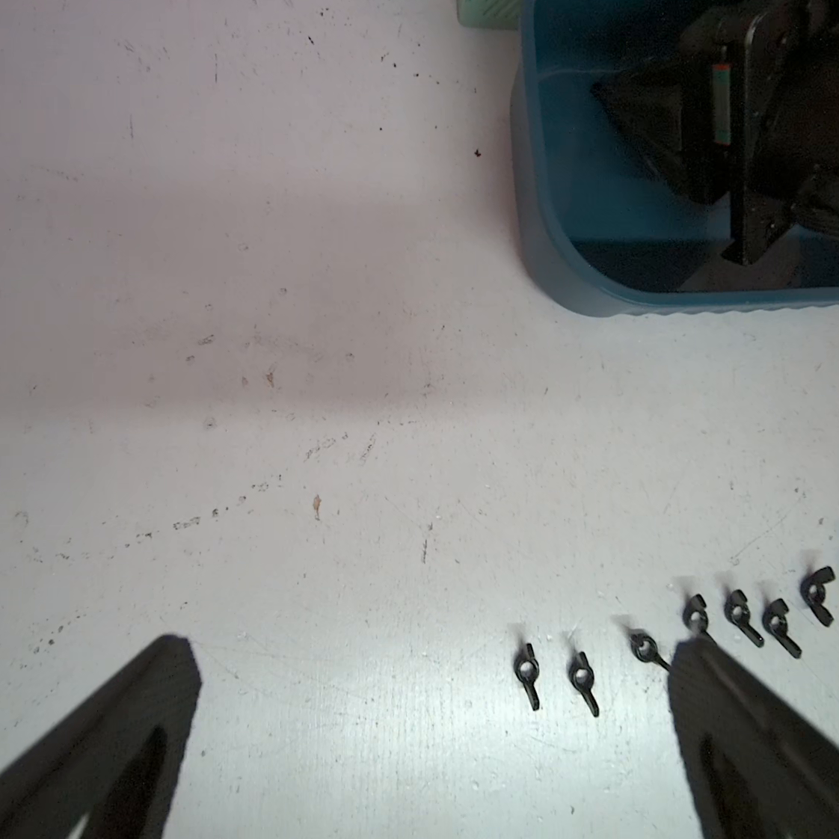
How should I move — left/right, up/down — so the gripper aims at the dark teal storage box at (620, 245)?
right: 10.3 centimetres / up: 2.8 centimetres
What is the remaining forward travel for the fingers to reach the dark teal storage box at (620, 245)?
~21.1 centimetres
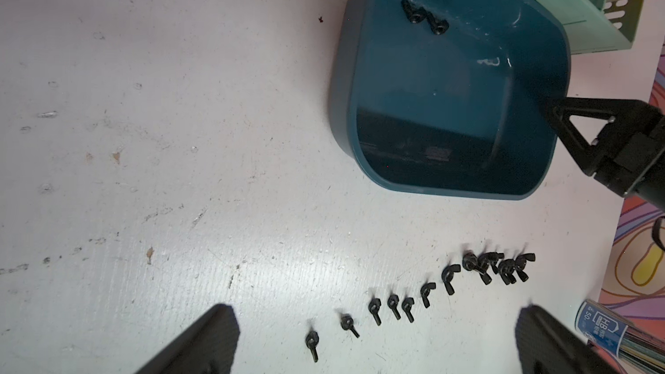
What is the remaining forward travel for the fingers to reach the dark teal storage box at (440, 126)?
~21.7 centimetres
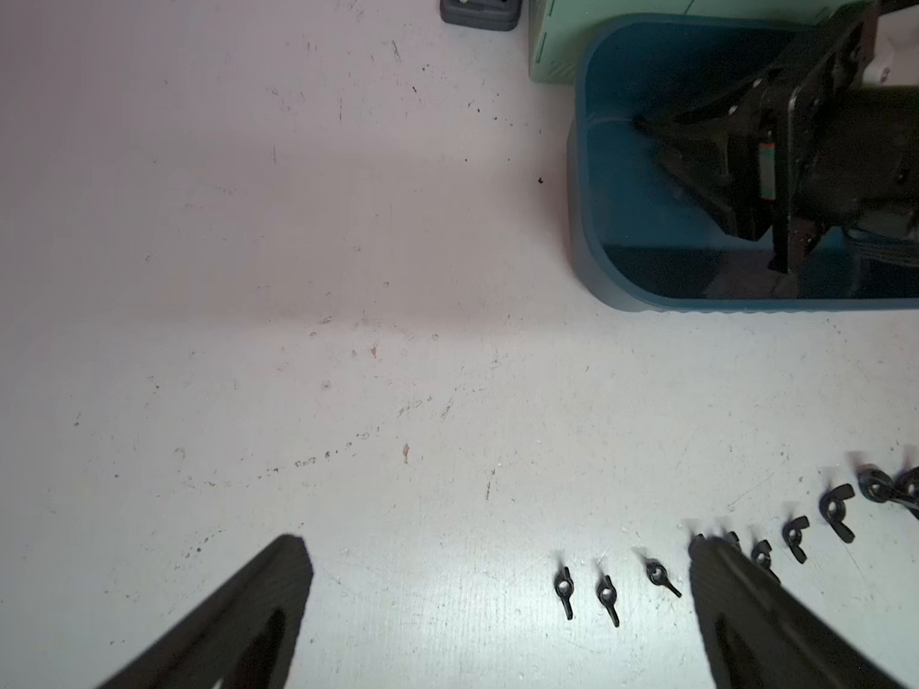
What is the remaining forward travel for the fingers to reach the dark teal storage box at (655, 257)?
~21.0 centimetres
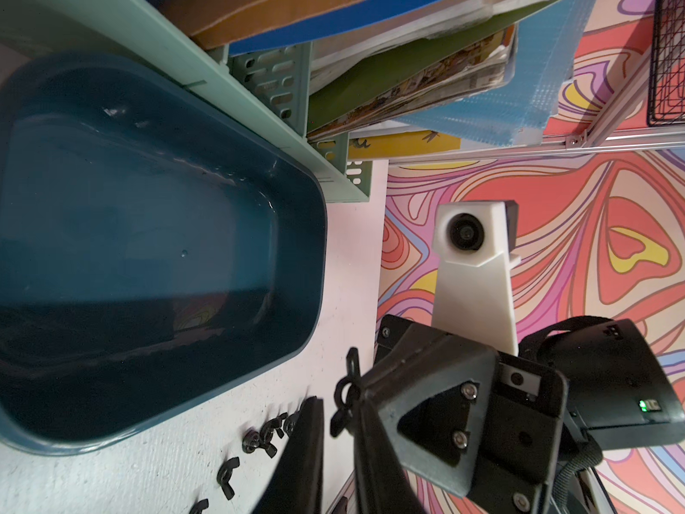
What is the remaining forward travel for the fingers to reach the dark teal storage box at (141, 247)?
~11.4 centimetres
